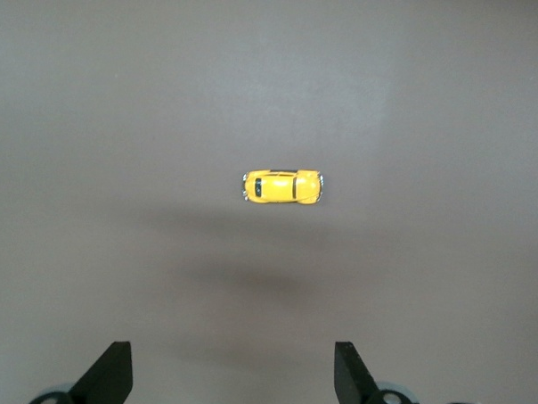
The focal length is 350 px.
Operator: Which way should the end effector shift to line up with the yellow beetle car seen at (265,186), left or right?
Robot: Right
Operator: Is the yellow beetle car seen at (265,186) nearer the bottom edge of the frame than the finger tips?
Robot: No
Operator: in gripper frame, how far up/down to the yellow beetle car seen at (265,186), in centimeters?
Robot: 8 cm up
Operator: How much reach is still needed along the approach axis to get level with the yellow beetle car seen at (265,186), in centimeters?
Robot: 29 cm
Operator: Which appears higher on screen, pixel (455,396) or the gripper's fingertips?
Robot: The gripper's fingertips
